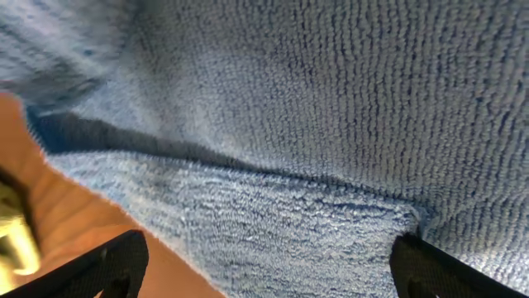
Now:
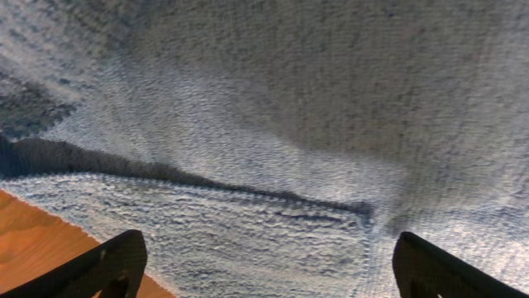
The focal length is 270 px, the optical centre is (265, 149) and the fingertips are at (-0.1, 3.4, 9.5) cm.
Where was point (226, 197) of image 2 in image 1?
[259, 181]
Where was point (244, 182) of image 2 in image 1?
[277, 163]
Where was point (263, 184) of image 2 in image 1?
[298, 165]
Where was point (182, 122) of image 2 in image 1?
[207, 93]
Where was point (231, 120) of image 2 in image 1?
[260, 89]
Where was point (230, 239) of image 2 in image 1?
[264, 228]
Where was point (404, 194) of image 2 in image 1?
[480, 178]
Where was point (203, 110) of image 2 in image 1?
[229, 79]
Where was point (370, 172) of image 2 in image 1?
[432, 149]
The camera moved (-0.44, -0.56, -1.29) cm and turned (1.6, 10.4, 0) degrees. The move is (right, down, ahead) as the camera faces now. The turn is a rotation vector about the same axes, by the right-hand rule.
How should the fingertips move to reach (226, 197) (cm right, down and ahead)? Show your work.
Same point in image 1: (259, 181)
Lens distortion: small
With the camera's turn undone = (259, 181) rotated by (-1.6, -10.4, 0) degrees = (209, 189)
Shift in x = 209 - 226 = -17 px
Pixels from centre = 209 - 265 = -56 px
Depth = (focal length · move right - pixels from centre · move ahead) / shift = (270 · (-0.44) - (-56) · (-1.29)) / (-17) = (-118.8 - 72.24) / (-17) = -191.04 / (-17) = 11.2 cm
Right of the camera = (x - centre x) · depth / focal length = (226 - 265) · 11.2 / 270 = -1.6 cm
Down from the camera = (y - centre y) · depth / focal length = (197 - 149) · 11.2 / 270 = 2.0 cm
Offset = (right, down, depth) - fingertips = (-1.6, 2.0, 11.2) - (-0.1, 3.4, 9.5) = (-1.5, -1.4, 1.7) cm
If I closed now, would that point be between the fingertips? no
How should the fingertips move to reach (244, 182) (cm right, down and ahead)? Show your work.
Same point in image 1: (277, 163)
Lens distortion: small
With the camera's turn undone = (277, 163) rotated by (-1.6, -10.4, 0) degrees = (228, 171)
Shift in x = 228 - 244 = -16 px
Pixels from centre = 228 - 265 = -37 px
Depth = (focal length · move right - pixels from centre · move ahead) / shift = (270 · (-0.44) - (-37) · (-1.29)) / (-16) = (-118.8 - 47.73) / (-16) = -166.53 / (-16) = 10.4 cm
Right of the camera = (x - centre x) · depth / focal length = (244 - 265) · 10.4 / 270 = -0.8 cm
Down from the camera = (y - centre y) · depth / focal length = (182 - 149) · 10.4 / 270 = 1.3 cm
Offset = (right, down, depth) - fingertips = (-0.8, 1.3, 10.4) - (-0.1, 3.4, 9.5) = (-0.7, -2.1, 0.9) cm
If I closed now, would that point be between the fingertips? no
